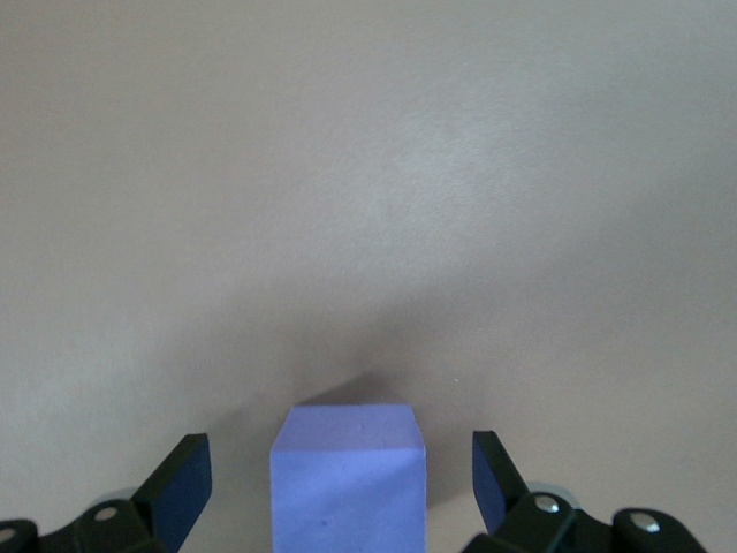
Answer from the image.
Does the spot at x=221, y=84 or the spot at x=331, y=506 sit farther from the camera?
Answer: spot at x=221, y=84
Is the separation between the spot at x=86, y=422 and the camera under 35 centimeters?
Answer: yes
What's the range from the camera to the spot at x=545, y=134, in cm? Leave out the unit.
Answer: 22.2
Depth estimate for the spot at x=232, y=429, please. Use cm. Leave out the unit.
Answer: 22.3
